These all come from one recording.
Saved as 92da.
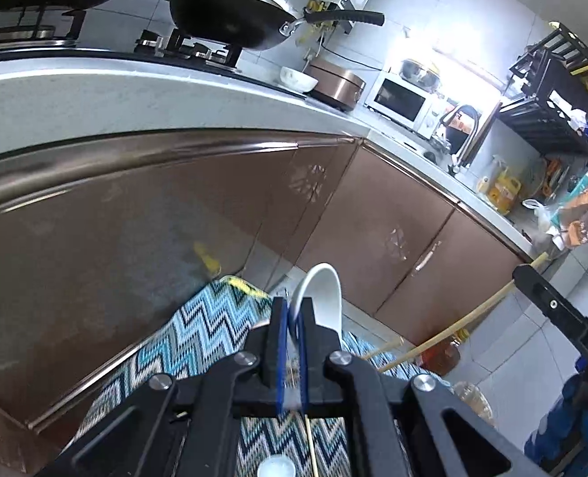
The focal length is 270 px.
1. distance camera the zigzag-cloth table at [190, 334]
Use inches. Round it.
15 inches.
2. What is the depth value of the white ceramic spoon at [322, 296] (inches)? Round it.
5 inches.
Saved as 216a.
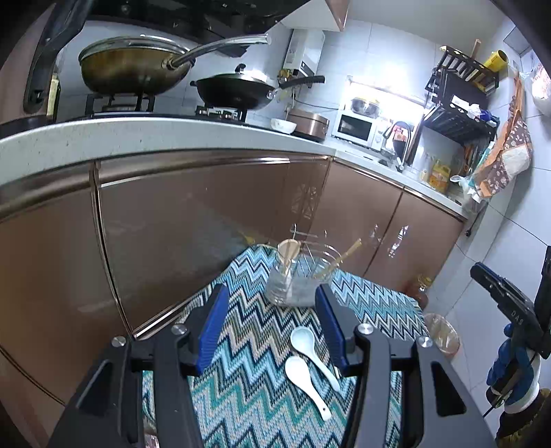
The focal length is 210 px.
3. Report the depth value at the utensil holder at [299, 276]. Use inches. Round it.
16 inches.
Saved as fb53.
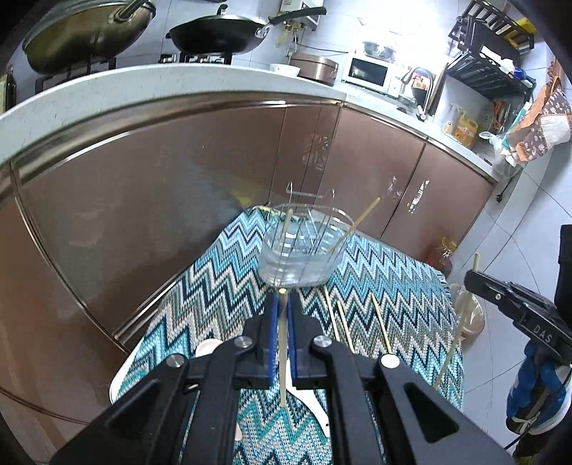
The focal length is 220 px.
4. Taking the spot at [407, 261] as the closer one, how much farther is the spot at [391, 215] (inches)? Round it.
22 inches.
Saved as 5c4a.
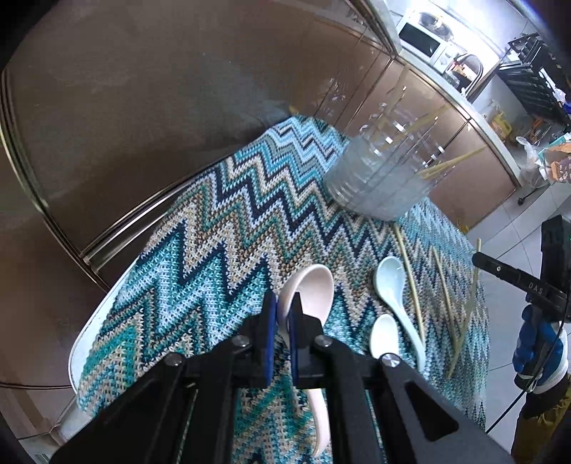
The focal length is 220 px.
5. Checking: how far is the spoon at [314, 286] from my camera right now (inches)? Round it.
6 inches.
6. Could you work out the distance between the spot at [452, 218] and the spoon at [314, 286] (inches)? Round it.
48 inches.
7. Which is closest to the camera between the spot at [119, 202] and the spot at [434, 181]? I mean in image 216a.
The spot at [119, 202].
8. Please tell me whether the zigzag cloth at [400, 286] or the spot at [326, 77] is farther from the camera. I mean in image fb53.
The spot at [326, 77].
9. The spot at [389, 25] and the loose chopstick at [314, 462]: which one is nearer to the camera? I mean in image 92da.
The loose chopstick at [314, 462].
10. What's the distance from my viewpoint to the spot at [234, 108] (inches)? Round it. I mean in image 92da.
10 inches.
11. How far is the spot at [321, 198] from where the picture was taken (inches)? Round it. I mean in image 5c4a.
11 inches.
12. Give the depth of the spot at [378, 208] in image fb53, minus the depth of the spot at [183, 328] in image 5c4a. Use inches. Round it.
38 inches.
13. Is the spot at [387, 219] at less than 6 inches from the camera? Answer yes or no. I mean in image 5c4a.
No.
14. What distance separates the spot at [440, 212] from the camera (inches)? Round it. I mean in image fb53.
36 inches.
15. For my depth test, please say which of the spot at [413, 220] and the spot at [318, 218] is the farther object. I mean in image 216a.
The spot at [318, 218].
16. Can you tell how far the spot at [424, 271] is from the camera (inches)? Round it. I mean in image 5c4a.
11 inches.
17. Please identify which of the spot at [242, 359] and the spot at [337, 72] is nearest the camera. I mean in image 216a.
The spot at [242, 359].
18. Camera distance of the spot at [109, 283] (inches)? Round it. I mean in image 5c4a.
8 inches.
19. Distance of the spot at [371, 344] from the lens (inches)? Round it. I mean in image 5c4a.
7 inches.
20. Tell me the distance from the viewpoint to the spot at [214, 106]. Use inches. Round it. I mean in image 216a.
27 inches.
